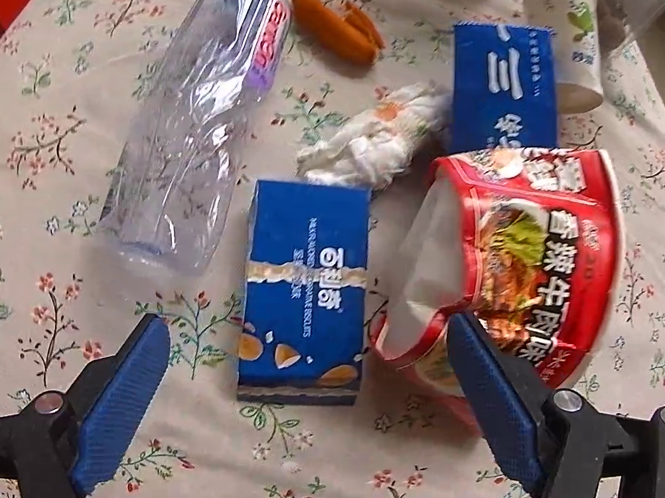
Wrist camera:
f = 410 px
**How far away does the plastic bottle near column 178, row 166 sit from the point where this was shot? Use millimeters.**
About 157 mm.

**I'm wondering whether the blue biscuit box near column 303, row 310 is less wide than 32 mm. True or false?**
false

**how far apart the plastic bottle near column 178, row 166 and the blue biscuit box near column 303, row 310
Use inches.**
I'd say 3.2 in.

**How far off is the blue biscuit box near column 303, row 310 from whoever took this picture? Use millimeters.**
Around 176 mm.

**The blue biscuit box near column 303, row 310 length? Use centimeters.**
Roughly 10.3 cm.

